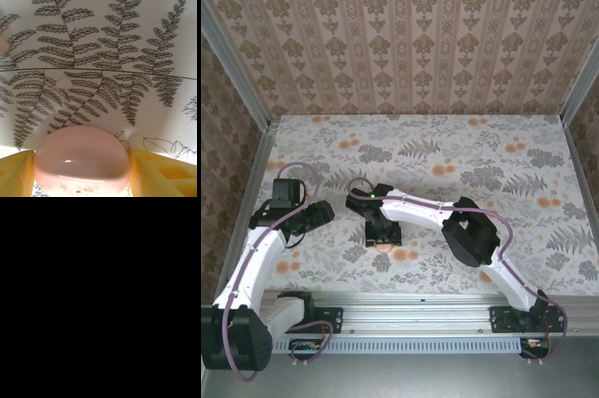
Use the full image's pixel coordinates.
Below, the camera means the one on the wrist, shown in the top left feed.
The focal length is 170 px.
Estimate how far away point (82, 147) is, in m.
0.08
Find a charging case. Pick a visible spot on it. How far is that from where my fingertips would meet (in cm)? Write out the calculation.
Where the fingertips would meet: at (81, 157), depth ~ 9.3 cm
Charging case: at (81, 162), depth ~ 7.7 cm
Forward = object depth - fingertip depth = 7.7 - 9.3 = -1.6 cm
Right of the fingertips ~ 0.0 cm
Down from the fingertips ~ -0.4 cm
Distance = sqrt(forward**2 + right**2 + down**2) = sqrt((-1.6)**2 + 0.0**2 + (-0.4)**2) = 1.6 cm
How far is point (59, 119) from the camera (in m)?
0.09
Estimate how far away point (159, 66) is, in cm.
7.0
